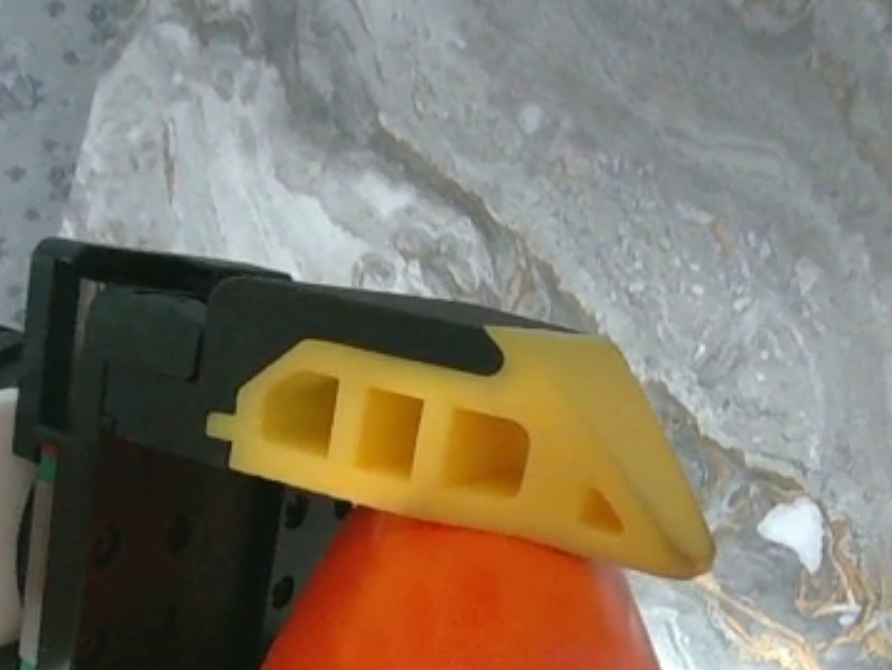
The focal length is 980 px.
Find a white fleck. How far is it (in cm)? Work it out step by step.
Position in the image: (793, 524)
Edges: (773, 508), (823, 545)
Apparent size = sqrt((823 - 773)^2 + (545 - 508)^2) = 62 px
True size ≈ 1.8 cm
Distance from the camera = focal length * true size / apparent size = 980 * 1.8 / 62 = 28.5 cm
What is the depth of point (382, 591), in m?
0.104
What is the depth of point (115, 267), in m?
0.148
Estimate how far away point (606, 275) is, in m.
0.340
